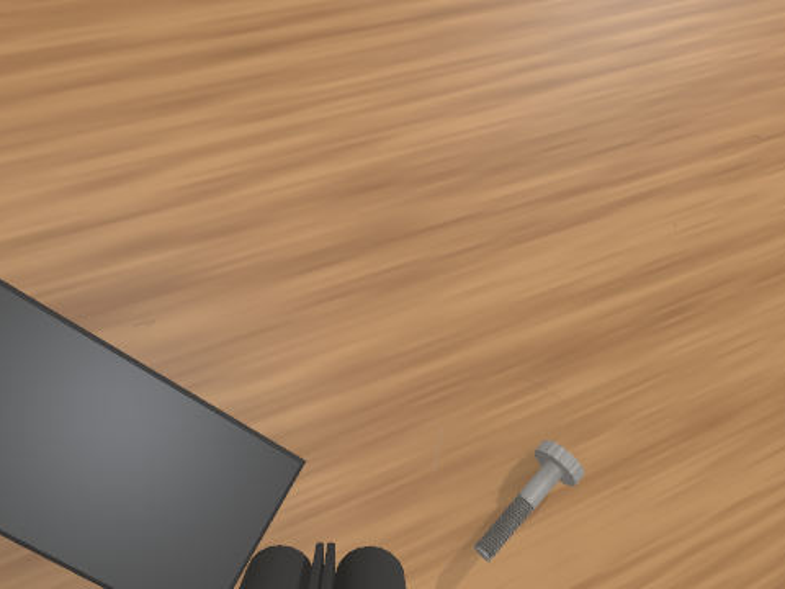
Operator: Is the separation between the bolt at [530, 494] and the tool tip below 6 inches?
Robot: Yes
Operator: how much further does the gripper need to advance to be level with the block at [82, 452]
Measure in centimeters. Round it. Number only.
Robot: 3
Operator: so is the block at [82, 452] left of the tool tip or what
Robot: Yes
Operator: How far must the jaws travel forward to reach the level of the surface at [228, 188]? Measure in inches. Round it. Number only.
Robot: 3
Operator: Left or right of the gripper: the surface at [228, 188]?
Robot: left
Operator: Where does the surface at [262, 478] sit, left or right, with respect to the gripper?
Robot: left
